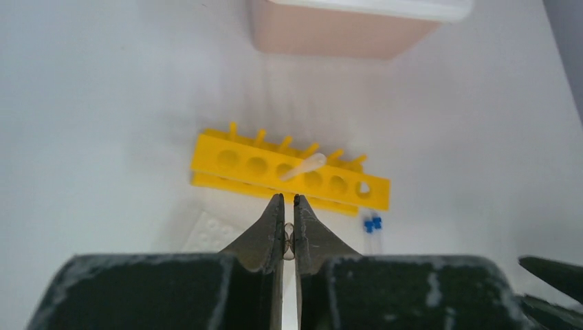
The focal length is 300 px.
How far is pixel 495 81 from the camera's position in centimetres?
57.4

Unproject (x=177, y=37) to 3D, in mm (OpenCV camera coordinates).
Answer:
(-166, -185, 422)

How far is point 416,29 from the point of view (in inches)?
16.11

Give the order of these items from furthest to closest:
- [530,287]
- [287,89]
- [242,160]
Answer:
[530,287] → [287,89] → [242,160]

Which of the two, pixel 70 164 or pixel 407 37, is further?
pixel 407 37

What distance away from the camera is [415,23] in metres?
0.392

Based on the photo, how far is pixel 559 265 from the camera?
223 millimetres

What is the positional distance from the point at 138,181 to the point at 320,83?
297 mm

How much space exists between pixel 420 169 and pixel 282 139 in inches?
9.24

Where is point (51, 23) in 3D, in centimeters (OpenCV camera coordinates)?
(-31.4, -18.5, 38.0)

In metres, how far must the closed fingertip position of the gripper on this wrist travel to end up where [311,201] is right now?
0.263

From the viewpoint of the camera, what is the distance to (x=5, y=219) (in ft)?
1.061

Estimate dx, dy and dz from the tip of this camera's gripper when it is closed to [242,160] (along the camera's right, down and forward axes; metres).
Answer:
(-0.053, -0.024, 0.167)

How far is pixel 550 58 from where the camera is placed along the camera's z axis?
0.635 metres

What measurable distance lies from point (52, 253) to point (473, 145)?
25.10 inches

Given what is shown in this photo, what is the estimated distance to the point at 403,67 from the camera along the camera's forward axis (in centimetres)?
52.1

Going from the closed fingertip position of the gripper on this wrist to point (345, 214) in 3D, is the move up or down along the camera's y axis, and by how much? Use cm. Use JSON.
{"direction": "down", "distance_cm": 5.2}

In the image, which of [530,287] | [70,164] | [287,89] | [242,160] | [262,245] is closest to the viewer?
[262,245]

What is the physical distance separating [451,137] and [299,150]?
281 mm

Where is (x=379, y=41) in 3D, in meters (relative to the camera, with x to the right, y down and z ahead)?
(0.128, -0.186, 0.439)

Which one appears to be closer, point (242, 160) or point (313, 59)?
point (242, 160)

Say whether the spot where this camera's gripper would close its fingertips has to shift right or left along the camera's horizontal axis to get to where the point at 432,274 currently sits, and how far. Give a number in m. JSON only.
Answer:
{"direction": "right", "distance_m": 0.017}

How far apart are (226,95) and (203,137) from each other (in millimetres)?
134

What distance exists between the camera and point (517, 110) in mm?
574

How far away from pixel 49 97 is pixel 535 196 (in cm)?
78.1

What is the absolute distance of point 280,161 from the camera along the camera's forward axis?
1.072 feet
